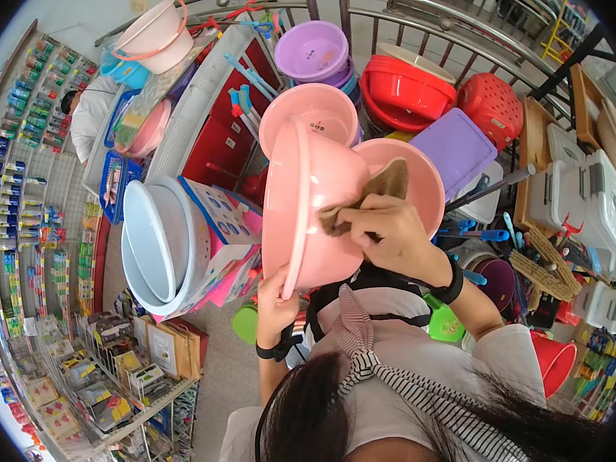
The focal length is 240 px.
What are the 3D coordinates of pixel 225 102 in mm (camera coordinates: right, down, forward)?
(-404, -635, 988)

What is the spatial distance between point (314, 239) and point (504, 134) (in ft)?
3.280

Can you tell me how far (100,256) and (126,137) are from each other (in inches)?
67.83

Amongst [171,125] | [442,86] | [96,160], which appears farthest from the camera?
[96,160]

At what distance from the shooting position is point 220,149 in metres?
1.132

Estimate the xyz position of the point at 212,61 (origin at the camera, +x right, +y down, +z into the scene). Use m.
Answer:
(-0.415, -0.742, 0.774)

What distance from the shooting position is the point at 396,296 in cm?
46.3

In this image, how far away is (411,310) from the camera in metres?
0.433

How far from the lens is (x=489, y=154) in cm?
67.0

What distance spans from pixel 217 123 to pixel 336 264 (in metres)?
0.999

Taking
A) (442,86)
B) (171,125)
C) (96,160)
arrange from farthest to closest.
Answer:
(96,160) > (171,125) > (442,86)

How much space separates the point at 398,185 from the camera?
357 millimetres

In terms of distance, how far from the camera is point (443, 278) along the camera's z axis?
249 millimetres

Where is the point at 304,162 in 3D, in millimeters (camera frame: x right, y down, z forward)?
(-4, -82, 273)

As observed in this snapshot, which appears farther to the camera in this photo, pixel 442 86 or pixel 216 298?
pixel 216 298

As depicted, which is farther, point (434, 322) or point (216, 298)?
point (434, 322)

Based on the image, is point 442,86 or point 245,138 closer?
point 442,86

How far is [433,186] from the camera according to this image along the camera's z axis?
0.622 metres

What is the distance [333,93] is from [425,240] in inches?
24.99

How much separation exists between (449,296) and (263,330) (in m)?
0.266

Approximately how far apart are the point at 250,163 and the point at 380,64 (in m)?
1.023

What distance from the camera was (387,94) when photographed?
0.742 meters

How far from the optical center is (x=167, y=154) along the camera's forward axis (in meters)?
0.807
